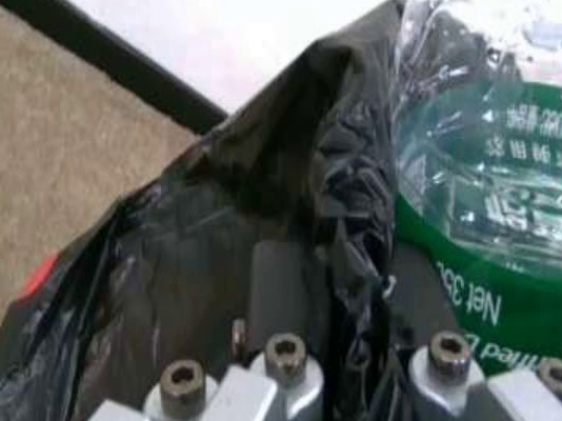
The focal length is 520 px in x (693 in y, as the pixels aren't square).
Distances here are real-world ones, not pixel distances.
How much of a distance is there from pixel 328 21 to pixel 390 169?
620 millimetres

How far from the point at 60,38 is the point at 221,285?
652mm

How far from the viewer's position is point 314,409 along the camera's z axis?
0.091 meters

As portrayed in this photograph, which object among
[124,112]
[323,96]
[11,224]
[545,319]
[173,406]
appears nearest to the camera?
[173,406]

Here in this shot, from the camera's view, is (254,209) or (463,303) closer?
(463,303)

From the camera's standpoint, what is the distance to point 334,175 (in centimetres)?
11.5

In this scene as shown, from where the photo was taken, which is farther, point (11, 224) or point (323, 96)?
point (11, 224)

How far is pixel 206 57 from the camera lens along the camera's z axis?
737mm

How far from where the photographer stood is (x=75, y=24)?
2.254 feet

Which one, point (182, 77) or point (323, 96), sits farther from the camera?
point (182, 77)

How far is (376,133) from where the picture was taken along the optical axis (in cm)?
12.4

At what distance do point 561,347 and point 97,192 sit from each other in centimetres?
60.7

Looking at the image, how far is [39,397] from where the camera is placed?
132mm

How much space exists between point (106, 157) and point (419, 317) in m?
0.632

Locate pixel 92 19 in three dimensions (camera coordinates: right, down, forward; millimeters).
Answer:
(-252, -190, 691)

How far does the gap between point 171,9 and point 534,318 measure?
65.0cm

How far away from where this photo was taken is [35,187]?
1.938ft

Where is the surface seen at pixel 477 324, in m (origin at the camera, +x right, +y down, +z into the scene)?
(0.044, 0.019, 0.114)

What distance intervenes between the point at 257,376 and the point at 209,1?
0.645 meters

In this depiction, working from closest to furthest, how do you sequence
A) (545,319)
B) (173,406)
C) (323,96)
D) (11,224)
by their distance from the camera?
(173,406) → (545,319) → (323,96) → (11,224)

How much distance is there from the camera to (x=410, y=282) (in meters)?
0.110

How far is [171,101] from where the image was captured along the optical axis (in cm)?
76.8

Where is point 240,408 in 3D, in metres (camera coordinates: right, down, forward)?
(-0.006, 0.023, 0.080)
